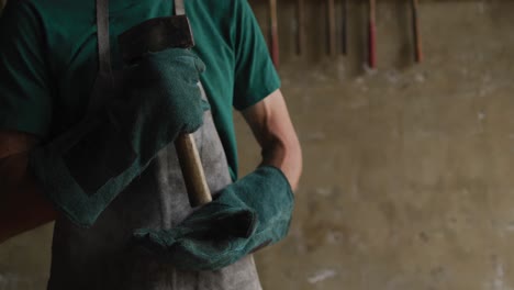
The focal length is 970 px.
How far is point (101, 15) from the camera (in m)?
1.72
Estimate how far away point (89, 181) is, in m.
1.61
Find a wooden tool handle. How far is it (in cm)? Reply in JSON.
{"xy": [192, 170], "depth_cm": 168.2}
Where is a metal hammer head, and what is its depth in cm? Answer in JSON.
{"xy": [155, 36], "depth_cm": 165.7}
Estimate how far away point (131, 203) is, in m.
1.73
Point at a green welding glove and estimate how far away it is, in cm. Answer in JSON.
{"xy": [122, 134], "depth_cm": 158.6}
